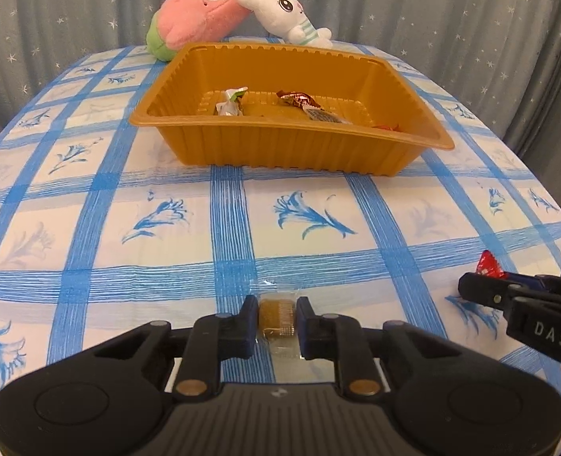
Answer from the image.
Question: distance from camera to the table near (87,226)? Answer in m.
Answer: 0.203 m

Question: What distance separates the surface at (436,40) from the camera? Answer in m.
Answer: 0.696 m

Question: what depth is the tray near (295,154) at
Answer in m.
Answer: 0.250 m

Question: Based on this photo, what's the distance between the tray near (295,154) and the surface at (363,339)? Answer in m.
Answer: 0.194 m

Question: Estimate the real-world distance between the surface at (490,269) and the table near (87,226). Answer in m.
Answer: 0.302 m

